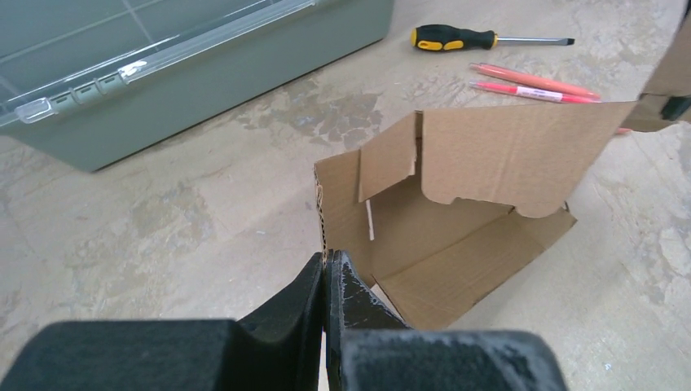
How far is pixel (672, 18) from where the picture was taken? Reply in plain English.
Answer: 0.440 m, roughly.
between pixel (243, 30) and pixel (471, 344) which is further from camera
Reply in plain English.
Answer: My answer is pixel (243, 30).
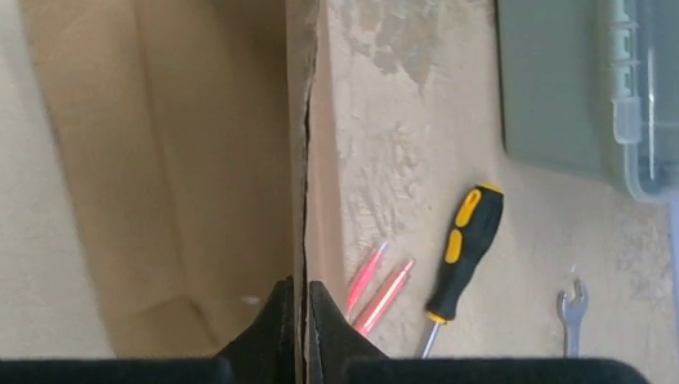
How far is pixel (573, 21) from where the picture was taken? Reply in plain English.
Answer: 0.340 m, roughly.
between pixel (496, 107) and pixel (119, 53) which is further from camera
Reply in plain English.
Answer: My answer is pixel (496, 107).
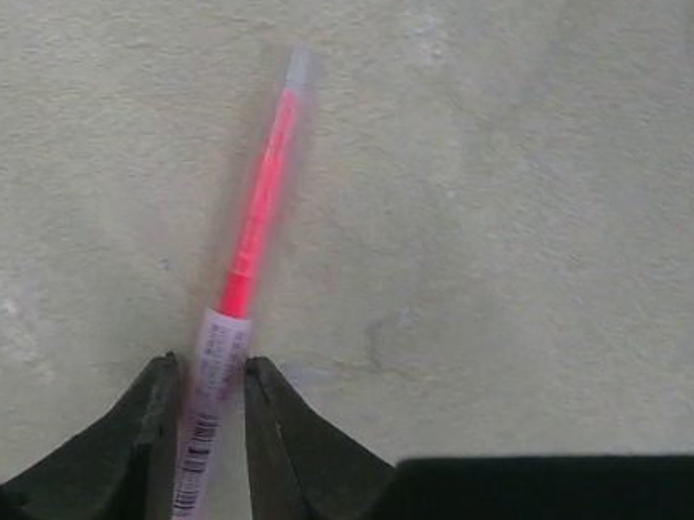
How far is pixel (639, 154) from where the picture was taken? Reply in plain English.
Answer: 0.164 m, roughly.
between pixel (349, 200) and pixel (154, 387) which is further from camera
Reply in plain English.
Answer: My answer is pixel (349, 200).
